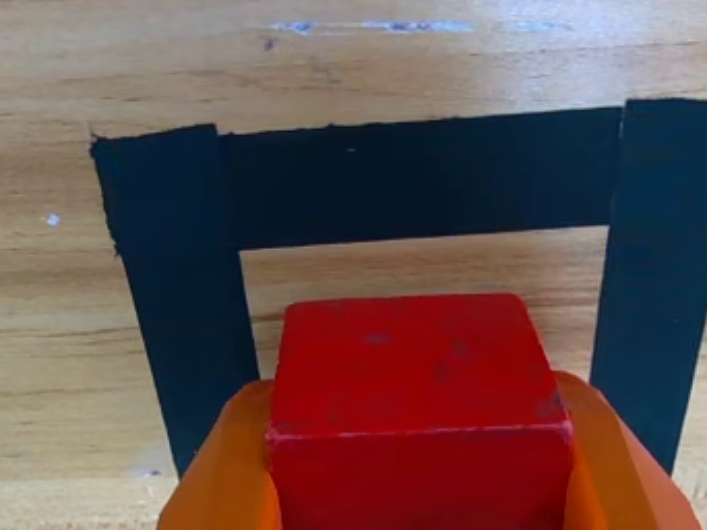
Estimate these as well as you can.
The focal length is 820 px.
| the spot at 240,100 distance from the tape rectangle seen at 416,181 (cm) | 3 |
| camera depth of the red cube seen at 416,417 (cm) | 11 |
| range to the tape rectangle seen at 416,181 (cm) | 13 |
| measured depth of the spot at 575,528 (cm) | 11 |
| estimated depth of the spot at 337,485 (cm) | 11 |
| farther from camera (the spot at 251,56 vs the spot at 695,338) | spot at 695,338 |
